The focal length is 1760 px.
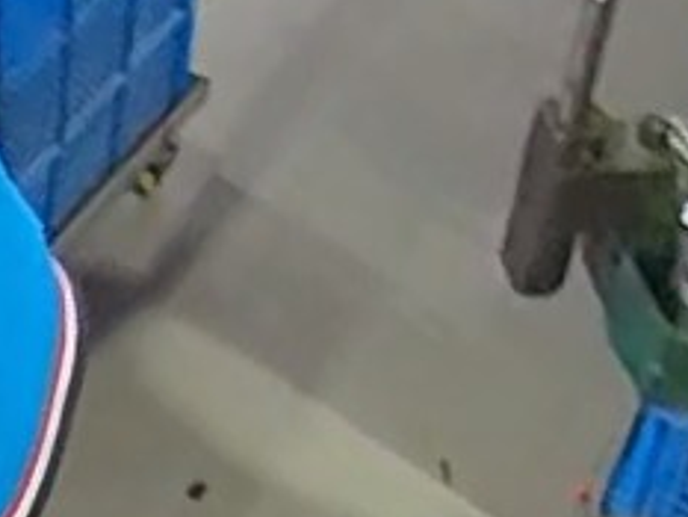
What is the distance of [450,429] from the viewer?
82.02 inches

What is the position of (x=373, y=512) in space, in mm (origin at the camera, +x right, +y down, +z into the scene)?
(29, 267, 1888)

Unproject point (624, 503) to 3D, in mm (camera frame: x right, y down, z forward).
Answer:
(267, 235, 1755)

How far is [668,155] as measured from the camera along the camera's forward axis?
946 mm

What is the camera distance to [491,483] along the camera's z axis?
2037 mm

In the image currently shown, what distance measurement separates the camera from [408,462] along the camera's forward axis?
1.95 m

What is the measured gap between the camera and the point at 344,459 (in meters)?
1.94

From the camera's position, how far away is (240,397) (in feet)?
6.52

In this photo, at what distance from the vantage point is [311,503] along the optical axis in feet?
6.23

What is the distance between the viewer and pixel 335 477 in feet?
6.29

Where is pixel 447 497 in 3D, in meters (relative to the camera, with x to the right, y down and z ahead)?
(0.106, 0.251, 1.894)

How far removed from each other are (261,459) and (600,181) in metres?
1.05

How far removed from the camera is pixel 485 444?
6.744ft
